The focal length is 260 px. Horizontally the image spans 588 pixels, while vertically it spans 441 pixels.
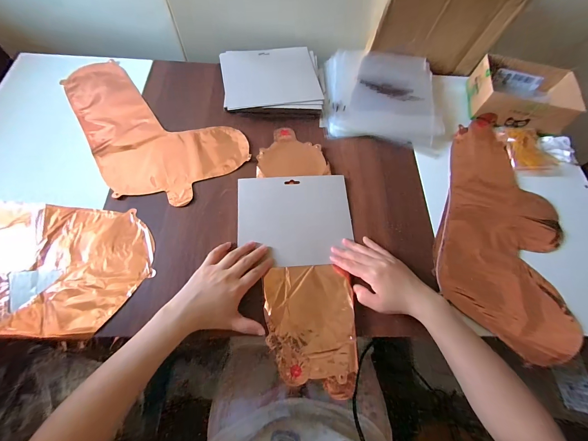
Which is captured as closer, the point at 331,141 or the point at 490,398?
the point at 490,398

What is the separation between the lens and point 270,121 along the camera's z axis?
0.549 m

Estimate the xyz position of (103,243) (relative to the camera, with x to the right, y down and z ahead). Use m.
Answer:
(-0.308, 0.037, 0.424)

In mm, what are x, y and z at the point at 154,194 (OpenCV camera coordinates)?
(-243, -45, 460)

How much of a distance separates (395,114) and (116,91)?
0.592 metres

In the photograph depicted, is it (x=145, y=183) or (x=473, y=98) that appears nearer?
(x=145, y=183)

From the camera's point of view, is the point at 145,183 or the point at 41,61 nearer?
the point at 145,183

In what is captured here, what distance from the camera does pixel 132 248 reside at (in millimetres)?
420

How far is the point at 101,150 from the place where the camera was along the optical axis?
0.482m

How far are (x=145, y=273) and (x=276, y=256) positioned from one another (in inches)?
7.97

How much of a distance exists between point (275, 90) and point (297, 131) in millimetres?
103

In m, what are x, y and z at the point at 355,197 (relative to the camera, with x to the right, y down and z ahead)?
(0.113, -0.042, 0.481)

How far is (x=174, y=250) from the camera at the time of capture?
0.419m

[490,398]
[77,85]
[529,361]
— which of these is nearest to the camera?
[490,398]

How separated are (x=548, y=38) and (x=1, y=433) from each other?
4.563 feet

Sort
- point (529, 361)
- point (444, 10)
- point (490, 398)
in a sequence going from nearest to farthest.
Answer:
1. point (490, 398)
2. point (529, 361)
3. point (444, 10)

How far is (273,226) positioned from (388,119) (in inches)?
13.08

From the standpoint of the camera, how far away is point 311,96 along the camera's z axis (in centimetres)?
54.6

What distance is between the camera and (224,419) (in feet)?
1.596

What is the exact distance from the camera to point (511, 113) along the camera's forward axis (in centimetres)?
53.7

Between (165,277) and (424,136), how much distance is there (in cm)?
54.2

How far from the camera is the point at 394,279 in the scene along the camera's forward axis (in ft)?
1.219

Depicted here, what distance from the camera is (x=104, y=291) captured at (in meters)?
0.391
